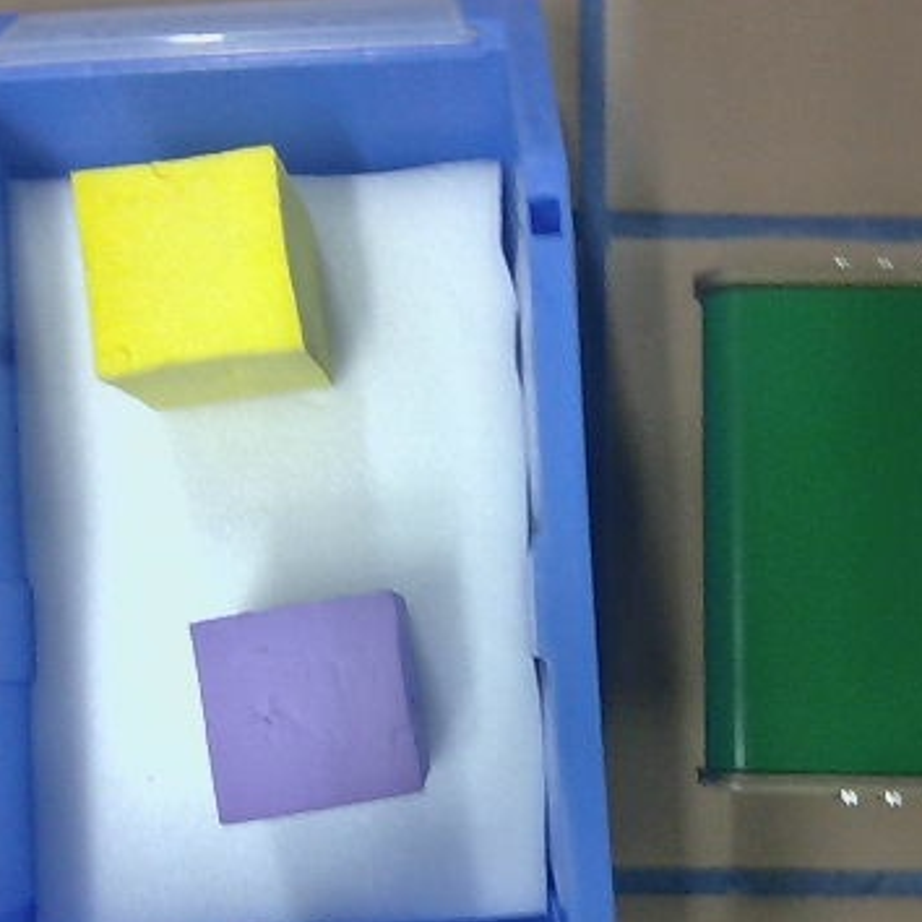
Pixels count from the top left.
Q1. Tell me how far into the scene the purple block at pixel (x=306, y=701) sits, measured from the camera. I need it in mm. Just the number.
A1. 367

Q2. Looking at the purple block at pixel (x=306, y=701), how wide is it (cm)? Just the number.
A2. 6

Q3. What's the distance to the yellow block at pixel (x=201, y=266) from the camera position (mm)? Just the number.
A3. 364

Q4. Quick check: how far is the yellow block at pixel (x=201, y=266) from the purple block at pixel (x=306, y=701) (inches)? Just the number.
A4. 5

